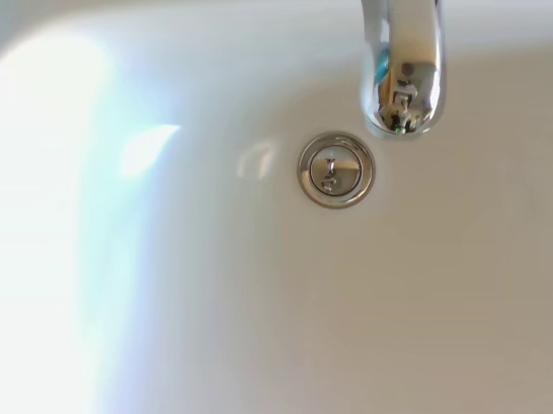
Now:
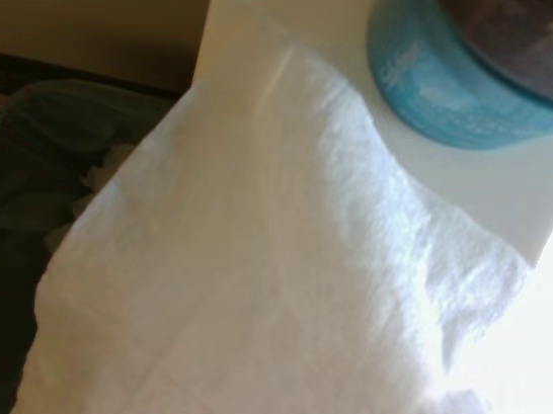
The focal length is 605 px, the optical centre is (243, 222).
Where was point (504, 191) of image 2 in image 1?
out of view
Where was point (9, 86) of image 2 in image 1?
out of view
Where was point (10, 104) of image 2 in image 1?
out of view
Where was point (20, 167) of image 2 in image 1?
out of view
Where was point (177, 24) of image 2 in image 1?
out of view
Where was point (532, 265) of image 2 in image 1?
out of view
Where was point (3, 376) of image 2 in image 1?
out of view
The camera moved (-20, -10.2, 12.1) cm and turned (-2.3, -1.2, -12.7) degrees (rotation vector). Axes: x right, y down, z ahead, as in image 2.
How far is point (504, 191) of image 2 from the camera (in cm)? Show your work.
In image 1: out of view, so can't triangulate
Depth: about 18.0 cm
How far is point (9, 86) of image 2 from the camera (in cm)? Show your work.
In image 1: out of view, so can't triangulate
Depth: about 99.7 cm
